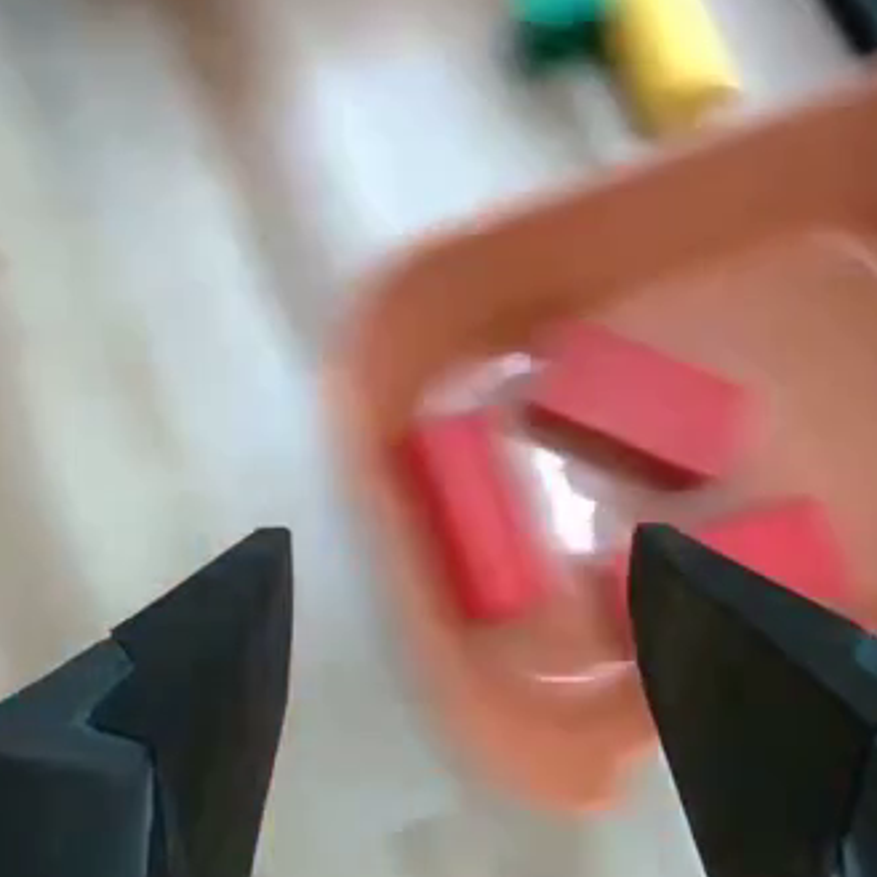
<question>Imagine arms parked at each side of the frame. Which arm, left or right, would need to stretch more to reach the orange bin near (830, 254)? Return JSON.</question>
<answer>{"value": "left"}</answer>
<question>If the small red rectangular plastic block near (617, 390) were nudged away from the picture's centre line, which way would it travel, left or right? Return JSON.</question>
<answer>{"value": "right"}</answer>
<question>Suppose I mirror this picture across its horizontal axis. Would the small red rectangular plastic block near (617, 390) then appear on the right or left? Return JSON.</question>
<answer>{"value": "right"}</answer>
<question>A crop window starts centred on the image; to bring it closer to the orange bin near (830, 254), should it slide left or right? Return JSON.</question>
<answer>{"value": "right"}</answer>
